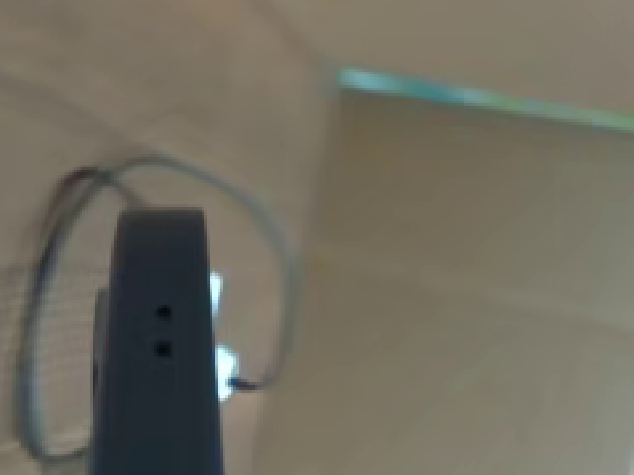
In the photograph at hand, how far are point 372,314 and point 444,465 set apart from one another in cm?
19.4

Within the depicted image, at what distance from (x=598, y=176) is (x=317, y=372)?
396mm

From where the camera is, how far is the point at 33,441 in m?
0.546

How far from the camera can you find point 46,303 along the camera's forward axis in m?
0.529

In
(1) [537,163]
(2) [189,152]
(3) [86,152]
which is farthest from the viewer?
(1) [537,163]

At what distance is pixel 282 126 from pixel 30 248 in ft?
1.505

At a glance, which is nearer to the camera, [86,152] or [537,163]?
[86,152]

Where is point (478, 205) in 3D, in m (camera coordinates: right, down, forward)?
(0.184, -0.037, 1.058)

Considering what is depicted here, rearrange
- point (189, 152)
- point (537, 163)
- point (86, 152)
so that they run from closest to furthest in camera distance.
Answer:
1. point (86, 152)
2. point (189, 152)
3. point (537, 163)

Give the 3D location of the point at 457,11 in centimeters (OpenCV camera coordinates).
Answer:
(11.0, -18.2, 72.4)

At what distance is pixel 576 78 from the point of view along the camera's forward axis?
845 mm

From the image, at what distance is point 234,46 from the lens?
74.6 cm

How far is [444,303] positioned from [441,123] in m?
0.216

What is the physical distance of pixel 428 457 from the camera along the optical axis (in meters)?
1.054

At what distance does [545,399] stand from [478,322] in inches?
4.35

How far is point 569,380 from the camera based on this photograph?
1.024m

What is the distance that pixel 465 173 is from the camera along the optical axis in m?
1.063

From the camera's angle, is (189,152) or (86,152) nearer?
(86,152)

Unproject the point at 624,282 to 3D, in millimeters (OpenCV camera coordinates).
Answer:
(332, 50, 1018)

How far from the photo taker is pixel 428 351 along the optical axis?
1.061 metres

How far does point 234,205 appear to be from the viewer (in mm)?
832

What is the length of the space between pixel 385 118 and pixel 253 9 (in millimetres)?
352
